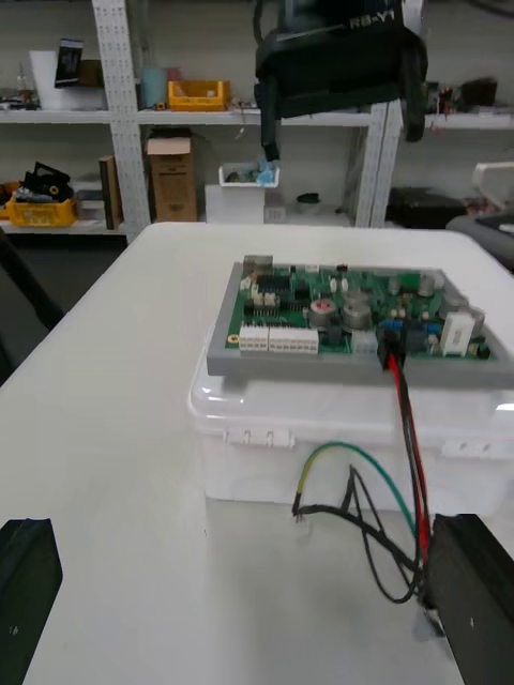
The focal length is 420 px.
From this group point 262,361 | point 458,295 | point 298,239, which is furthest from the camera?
point 298,239

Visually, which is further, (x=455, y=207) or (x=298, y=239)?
(x=455, y=207)

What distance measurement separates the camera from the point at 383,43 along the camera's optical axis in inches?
11.13

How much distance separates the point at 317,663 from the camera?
0.25m

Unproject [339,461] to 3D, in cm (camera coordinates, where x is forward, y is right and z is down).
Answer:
(32.2, 6.6, 9.3)

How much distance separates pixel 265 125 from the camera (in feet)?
1.03

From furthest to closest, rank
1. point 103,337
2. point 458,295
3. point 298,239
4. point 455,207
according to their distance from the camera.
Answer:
1. point 455,207
2. point 298,239
3. point 103,337
4. point 458,295

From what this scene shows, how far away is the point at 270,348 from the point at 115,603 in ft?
0.67

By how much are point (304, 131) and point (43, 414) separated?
255.4 cm

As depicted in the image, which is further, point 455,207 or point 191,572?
point 455,207

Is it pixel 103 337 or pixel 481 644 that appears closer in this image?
pixel 481 644

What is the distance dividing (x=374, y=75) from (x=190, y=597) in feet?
1.30

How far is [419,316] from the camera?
309 millimetres

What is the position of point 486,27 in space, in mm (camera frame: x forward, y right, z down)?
(2257, 1266, -1707)

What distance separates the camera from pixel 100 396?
467mm

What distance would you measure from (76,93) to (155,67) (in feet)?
1.50

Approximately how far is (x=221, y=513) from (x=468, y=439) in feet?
0.65

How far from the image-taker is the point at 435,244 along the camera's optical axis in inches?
36.58

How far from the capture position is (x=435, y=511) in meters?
0.34

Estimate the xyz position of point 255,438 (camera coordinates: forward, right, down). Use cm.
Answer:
(31.2, 0.1, 7.2)

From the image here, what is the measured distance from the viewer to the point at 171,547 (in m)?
0.32

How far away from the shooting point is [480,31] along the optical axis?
89.36 inches

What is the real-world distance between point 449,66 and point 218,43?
51.50 inches
